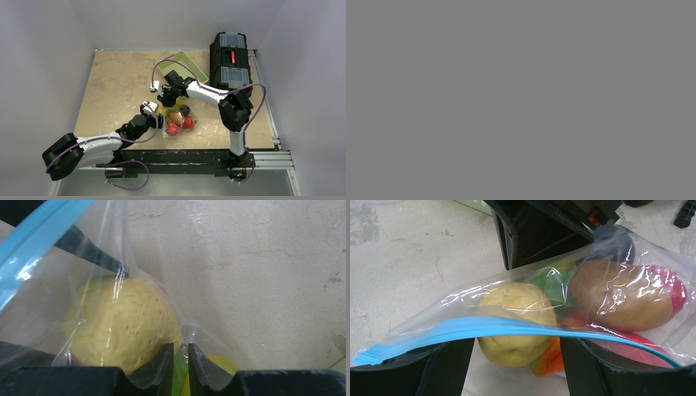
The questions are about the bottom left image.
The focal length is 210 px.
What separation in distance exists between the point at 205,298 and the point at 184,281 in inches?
1.04

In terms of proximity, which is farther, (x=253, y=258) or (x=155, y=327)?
(x=253, y=258)

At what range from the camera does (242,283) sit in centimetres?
20.3

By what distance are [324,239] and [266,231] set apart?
0.06 metres

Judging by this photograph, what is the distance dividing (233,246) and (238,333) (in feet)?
0.28

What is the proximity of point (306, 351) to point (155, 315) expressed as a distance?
15.7 centimetres

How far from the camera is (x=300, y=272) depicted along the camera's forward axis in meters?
0.20

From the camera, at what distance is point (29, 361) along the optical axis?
0.448 ft

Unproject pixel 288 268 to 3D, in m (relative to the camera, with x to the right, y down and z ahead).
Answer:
(0.112, -0.028, 0.196)

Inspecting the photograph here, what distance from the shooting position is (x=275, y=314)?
200 mm

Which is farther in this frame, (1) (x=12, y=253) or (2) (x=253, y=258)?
(2) (x=253, y=258)

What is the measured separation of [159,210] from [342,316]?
0.677 ft

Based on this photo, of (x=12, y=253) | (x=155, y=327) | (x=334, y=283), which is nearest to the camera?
(x=12, y=253)

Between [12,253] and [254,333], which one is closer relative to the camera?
[12,253]

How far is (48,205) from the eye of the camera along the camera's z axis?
0.10 metres

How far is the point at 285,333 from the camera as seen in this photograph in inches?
7.87

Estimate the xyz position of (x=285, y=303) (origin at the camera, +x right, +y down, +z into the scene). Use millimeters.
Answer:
(109, 5, 198)

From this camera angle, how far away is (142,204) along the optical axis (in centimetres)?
21.1

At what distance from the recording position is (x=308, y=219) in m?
0.19

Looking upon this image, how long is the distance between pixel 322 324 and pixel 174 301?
145 mm

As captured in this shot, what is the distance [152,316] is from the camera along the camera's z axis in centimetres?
14.1

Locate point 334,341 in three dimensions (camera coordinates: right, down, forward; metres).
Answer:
(0.156, 0.042, 0.194)

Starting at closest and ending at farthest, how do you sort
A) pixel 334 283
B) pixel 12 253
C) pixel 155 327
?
pixel 12 253
pixel 155 327
pixel 334 283
